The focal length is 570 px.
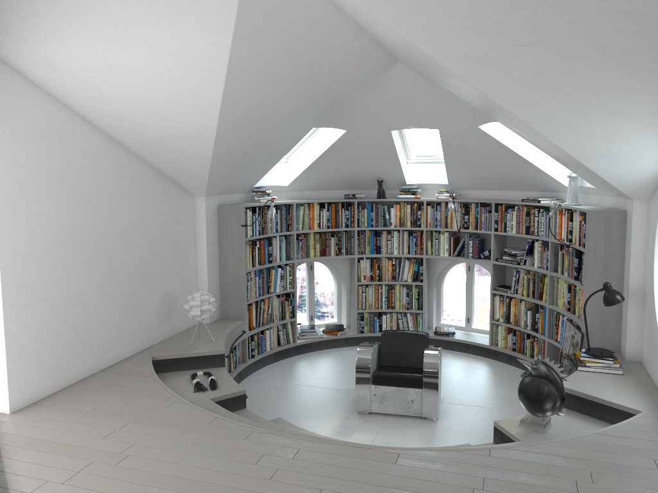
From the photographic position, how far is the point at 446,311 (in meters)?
29.9

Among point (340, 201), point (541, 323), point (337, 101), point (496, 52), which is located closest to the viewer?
point (496, 52)

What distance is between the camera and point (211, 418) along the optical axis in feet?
13.3

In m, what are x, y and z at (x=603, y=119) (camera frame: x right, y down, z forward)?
(1.84, -0.74, 3.82)

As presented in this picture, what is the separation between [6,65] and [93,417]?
2.60 m

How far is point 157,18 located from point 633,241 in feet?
14.3

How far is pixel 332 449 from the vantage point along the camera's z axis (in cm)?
360

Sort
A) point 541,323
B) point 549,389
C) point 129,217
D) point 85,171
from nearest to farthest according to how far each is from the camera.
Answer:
1. point 549,389
2. point 85,171
3. point 129,217
4. point 541,323

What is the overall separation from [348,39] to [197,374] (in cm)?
332

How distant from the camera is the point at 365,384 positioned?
568 cm

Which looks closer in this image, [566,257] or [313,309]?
[566,257]

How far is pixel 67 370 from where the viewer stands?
4688 millimetres

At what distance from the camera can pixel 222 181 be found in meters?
6.27

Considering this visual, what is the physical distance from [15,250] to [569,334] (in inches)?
204

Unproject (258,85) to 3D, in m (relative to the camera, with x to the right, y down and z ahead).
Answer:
(-0.54, -1.10, 4.35)

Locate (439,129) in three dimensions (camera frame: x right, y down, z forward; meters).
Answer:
(1.30, -1.17, 6.68)

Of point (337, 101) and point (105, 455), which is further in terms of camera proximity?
point (337, 101)

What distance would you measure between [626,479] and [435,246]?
4.68m

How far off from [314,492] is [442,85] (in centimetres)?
383

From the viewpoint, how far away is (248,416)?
4907 mm

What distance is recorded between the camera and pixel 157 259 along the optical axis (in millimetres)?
5832

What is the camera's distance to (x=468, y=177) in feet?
24.5
